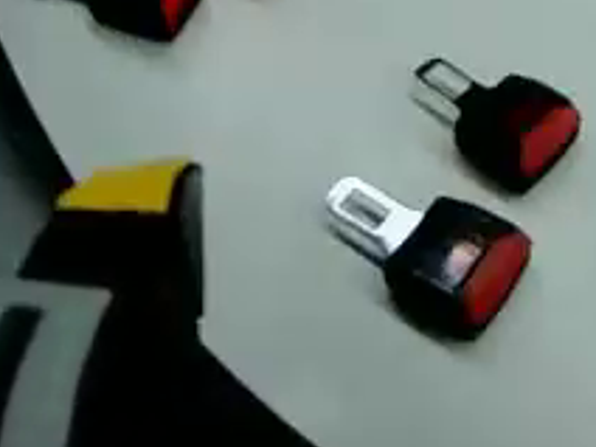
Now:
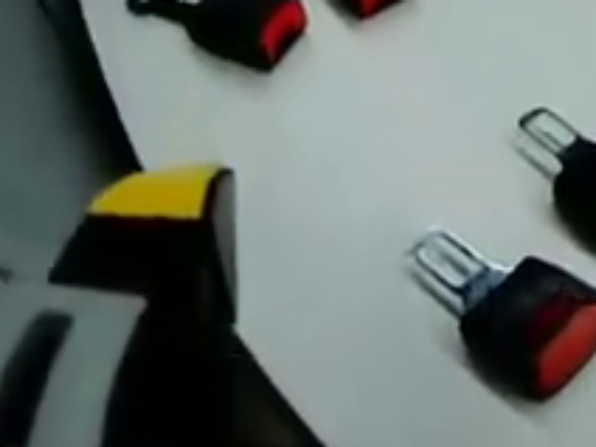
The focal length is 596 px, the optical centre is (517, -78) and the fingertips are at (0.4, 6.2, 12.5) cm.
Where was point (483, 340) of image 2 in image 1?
[406, 284]
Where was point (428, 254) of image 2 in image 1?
[342, 205]
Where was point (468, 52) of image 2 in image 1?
[361, 9]
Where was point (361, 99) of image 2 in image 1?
[263, 63]
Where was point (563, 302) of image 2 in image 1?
[479, 240]
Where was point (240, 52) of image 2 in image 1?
[141, 25]
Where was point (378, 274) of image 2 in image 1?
[293, 226]
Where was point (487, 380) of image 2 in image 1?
[414, 323]
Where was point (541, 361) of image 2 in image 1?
[466, 300]
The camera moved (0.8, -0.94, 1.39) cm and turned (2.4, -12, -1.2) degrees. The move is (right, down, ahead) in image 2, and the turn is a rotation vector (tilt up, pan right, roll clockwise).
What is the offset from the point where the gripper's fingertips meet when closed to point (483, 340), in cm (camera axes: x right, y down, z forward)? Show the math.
Same point in image 1: (406, 284)
Lens distortion: too large to triangulate
Depth by eye ≈ 18.7 cm
Right of the camera ≈ -1.3 cm
Down from the camera ≈ 16.0 cm
Offset = (right, down, depth) - fingertips = (-1.3, 16.0, 18.7) - (0.4, 6.2, 12.5) = (-1.7, 9.8, 6.2) cm
Between the fingers? no
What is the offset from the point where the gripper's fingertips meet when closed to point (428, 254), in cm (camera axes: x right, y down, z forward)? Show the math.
Same point in image 1: (342, 205)
Lens distortion: too large to triangulate
Depth by eye ≈ 23.7 cm
Right of the camera ≈ -4.0 cm
Down from the camera ≈ 15.0 cm
Offset = (right, down, depth) - fingertips = (-4.0, 15.0, 23.7) - (0.4, 6.2, 12.5) = (-4.4, 8.8, 11.2) cm
Between the fingers? no
